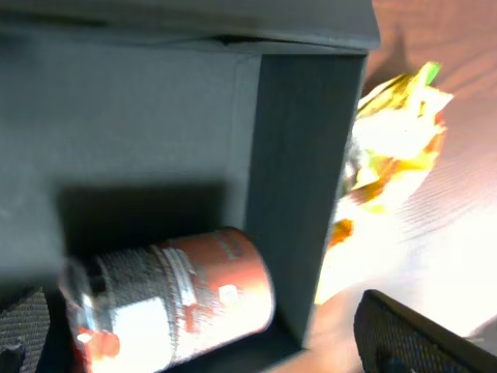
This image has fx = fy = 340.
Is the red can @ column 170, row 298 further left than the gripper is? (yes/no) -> yes
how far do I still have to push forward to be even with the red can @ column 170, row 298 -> 5.1 cm forward.
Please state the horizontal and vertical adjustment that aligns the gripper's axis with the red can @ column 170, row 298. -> 1.3 cm left, 4.8 cm down.
